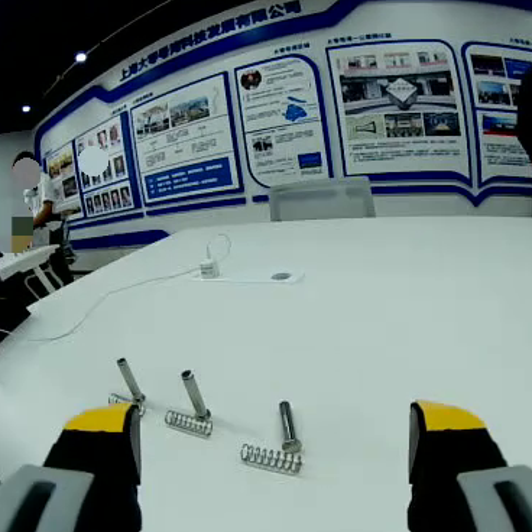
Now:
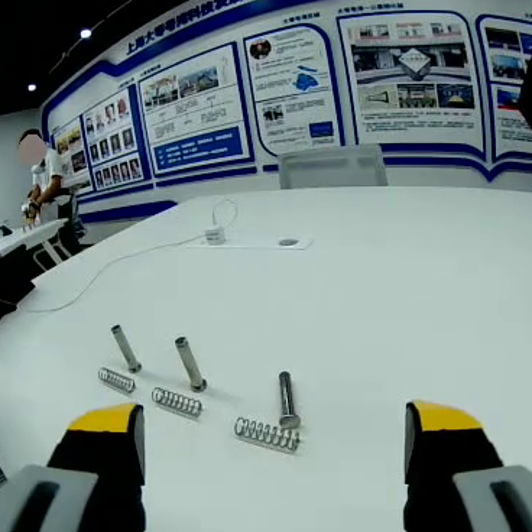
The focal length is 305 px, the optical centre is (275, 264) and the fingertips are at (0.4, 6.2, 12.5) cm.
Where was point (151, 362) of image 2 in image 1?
[155, 394]
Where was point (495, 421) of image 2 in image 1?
[497, 427]
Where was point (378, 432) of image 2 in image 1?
[379, 451]
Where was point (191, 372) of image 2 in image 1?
[196, 403]
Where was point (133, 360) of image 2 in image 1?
[138, 392]
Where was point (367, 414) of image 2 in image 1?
[368, 434]
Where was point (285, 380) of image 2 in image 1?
[285, 409]
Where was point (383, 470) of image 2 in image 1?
[383, 487]
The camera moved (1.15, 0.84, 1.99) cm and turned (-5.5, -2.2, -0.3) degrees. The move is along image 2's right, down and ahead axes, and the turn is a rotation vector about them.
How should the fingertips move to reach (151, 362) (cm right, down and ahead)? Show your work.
In image 1: (155, 394)
Lens distortion: too large to triangulate
Depth: about 31.9 cm
Right of the camera: about -14.3 cm
Down from the camera: about 11.3 cm
From the fingertips = (right, down, depth) - fingertips = (-14.3, 11.3, 31.9) - (0.4, 6.2, 12.5) = (-14.7, 5.1, 19.4) cm
Is that point where the fingertips would close? no
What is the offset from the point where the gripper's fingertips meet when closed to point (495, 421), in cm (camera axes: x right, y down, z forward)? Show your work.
In image 1: (497, 427)
Lens distortion: too large to triangulate
Depth: about 17.2 cm
Right of the camera: about 17.5 cm
Down from the camera: about 12.5 cm
From the fingertips = (right, down, depth) - fingertips = (17.5, 12.5, 17.2) - (0.4, 6.2, 12.5) = (17.1, 6.3, 4.7) cm
Is that point where the fingertips would close? no
